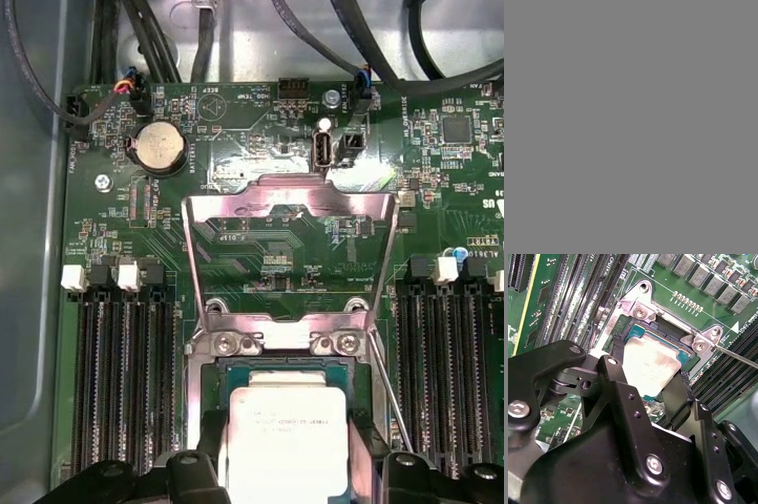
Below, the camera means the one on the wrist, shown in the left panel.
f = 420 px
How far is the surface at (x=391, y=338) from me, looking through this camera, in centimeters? approx. 15.9 centimeters
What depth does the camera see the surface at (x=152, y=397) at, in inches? approx. 6.3 inches
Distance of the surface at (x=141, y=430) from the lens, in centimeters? approx. 15.8 centimeters
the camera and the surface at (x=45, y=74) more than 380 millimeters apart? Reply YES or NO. NO
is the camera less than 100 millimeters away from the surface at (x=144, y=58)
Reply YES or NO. NO
